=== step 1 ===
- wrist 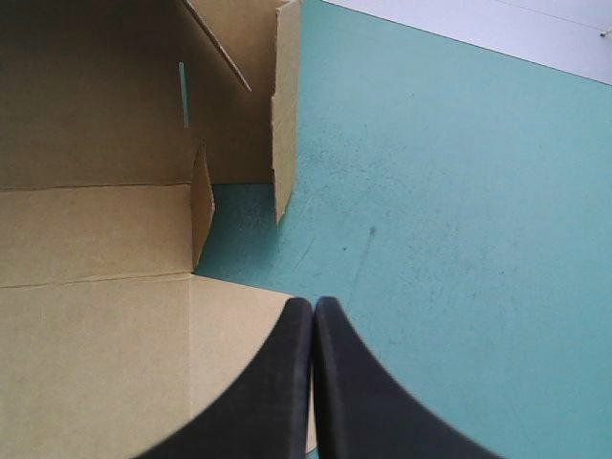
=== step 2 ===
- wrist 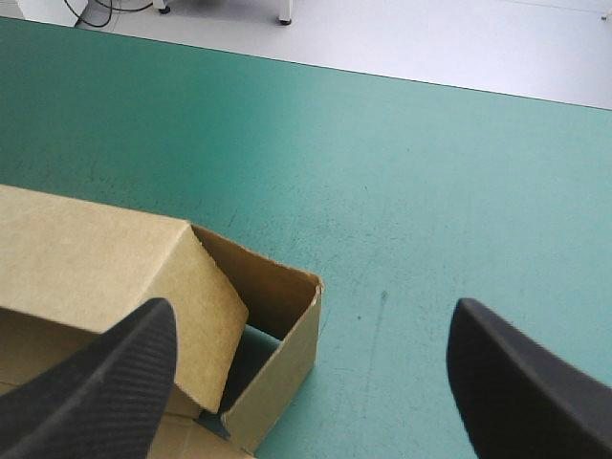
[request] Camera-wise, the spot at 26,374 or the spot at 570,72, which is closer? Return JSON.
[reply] {"answer": "spot at 26,374"}
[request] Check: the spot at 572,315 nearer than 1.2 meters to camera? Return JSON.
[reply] {"answer": true}
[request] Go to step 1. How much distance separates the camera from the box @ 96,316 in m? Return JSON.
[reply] {"answer_m": 0.387}
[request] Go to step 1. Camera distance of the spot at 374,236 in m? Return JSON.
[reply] {"answer_m": 0.471}
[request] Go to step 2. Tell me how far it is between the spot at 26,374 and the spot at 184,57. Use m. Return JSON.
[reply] {"answer_m": 0.479}
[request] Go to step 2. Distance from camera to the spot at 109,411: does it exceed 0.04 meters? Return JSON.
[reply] {"answer": true}
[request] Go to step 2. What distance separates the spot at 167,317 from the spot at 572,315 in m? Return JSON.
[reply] {"answer_m": 0.503}
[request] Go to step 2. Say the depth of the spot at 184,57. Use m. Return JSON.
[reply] {"answer_m": 0.722}
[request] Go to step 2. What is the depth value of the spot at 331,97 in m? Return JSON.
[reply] {"answer_m": 0.682}
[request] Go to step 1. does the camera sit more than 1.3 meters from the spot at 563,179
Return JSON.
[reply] {"answer": false}
